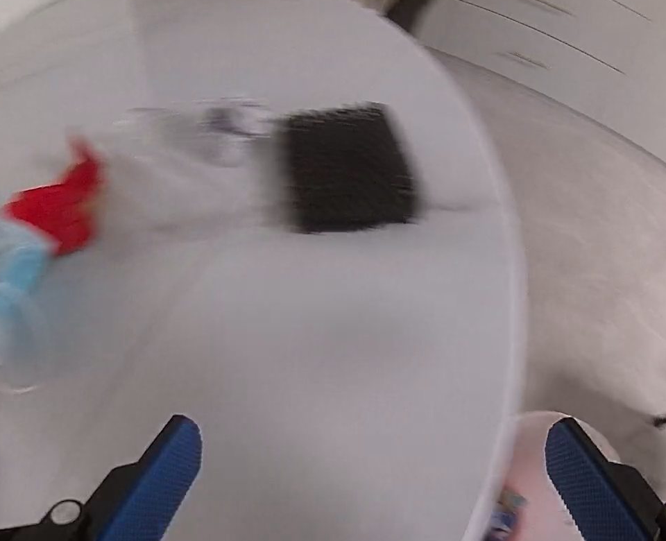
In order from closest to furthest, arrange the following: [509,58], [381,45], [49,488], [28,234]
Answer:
[49,488] → [28,234] → [381,45] → [509,58]

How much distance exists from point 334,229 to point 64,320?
0.215m

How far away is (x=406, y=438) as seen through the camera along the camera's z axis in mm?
240

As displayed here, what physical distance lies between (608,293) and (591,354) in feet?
0.821

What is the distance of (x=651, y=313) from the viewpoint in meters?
1.141

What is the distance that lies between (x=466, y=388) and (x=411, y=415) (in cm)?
4.1

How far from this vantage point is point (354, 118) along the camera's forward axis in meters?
0.347

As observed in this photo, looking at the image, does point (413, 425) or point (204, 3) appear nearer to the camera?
point (413, 425)

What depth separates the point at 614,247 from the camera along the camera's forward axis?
127.5 centimetres

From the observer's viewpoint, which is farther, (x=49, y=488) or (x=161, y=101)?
(x=161, y=101)

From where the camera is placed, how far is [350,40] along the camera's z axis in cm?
47.5

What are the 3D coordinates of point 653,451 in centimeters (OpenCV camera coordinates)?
(92.6, 50.8, 90.0)

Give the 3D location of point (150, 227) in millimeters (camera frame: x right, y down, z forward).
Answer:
(-143, -35, 315)

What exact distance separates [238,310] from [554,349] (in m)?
1.055

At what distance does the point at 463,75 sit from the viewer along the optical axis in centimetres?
172.5

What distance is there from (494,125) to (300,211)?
4.961ft

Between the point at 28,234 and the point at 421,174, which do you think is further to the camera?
the point at 421,174

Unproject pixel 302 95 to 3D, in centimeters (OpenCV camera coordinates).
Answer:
(-3.3, -17.7, 40.6)

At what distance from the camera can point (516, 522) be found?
573 mm

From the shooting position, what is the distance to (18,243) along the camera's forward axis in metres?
0.253

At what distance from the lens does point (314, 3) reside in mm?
538

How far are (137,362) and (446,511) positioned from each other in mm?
217

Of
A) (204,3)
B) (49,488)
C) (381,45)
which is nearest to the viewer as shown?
(49,488)
